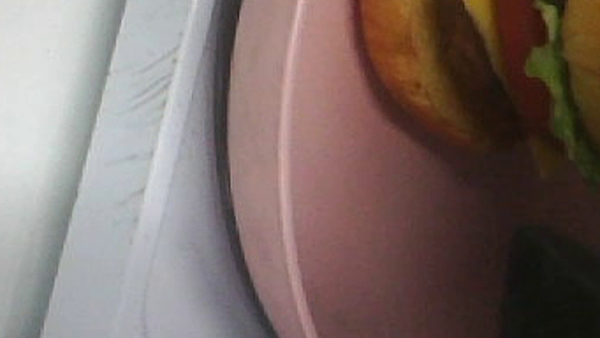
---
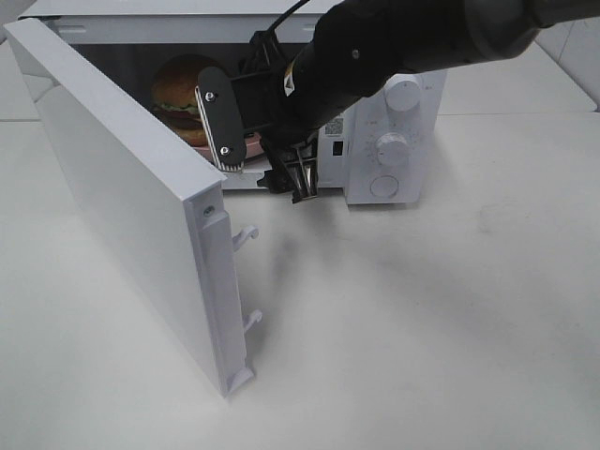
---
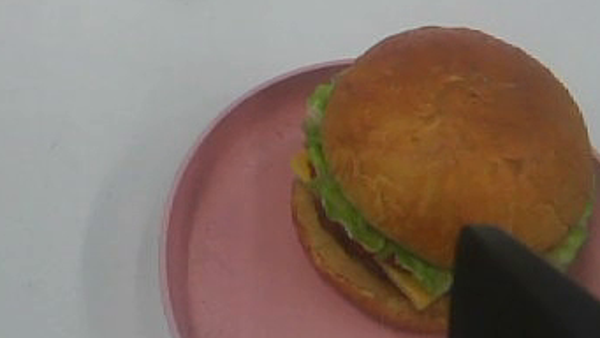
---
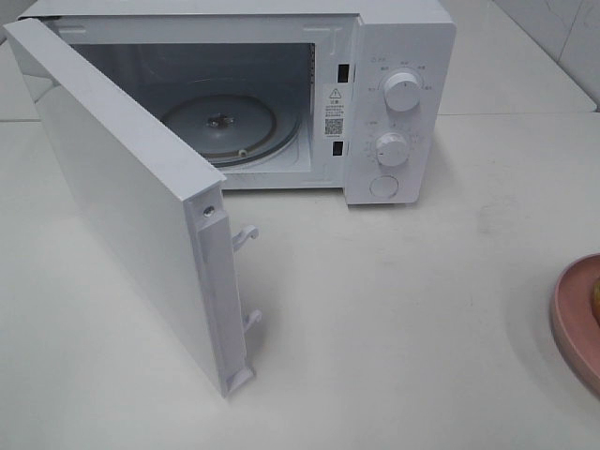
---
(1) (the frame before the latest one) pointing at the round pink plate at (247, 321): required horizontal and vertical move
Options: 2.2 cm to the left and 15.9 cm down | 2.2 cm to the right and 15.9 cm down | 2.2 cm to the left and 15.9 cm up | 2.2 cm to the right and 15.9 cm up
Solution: 2.2 cm to the right and 15.9 cm down
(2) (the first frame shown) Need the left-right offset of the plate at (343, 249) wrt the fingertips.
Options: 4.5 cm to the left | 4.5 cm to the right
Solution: 4.5 cm to the right
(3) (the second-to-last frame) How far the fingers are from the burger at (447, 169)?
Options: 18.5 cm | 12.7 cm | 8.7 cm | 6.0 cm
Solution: 18.5 cm
